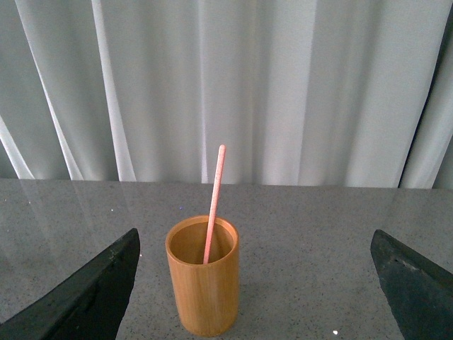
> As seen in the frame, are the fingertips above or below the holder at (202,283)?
above
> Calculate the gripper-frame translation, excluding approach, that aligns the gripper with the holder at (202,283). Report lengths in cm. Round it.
left 3 centimeters / down 18 centimeters
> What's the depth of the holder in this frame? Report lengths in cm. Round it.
30 centimeters
